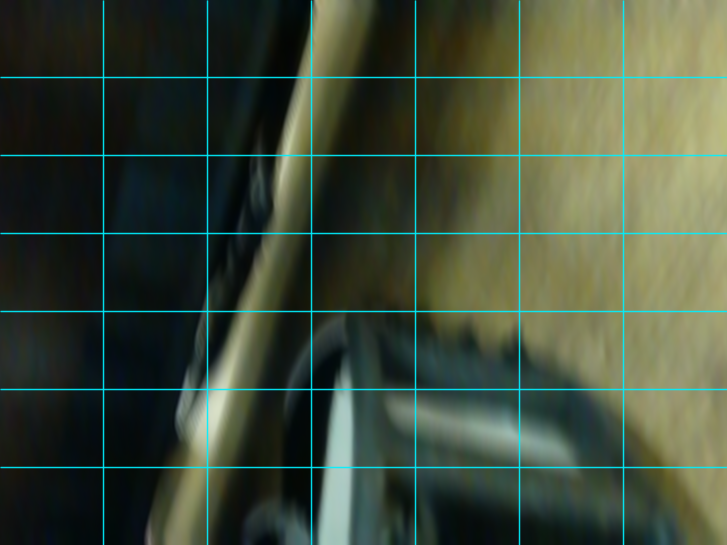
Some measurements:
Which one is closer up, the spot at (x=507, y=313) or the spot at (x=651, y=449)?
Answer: the spot at (x=651, y=449)
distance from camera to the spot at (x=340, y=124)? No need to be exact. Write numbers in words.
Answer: twenty-seven centimetres
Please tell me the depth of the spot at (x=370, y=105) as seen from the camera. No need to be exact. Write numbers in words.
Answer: twenty-three centimetres
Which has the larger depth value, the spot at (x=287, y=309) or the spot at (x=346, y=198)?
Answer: the spot at (x=287, y=309)
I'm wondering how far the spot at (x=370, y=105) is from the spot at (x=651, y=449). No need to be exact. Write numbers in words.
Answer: eighteen centimetres
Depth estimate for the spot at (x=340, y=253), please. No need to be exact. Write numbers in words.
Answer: twenty-two centimetres
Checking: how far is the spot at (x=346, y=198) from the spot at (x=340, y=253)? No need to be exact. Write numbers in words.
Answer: two centimetres
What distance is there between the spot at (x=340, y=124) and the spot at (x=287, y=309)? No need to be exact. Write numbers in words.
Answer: nine centimetres
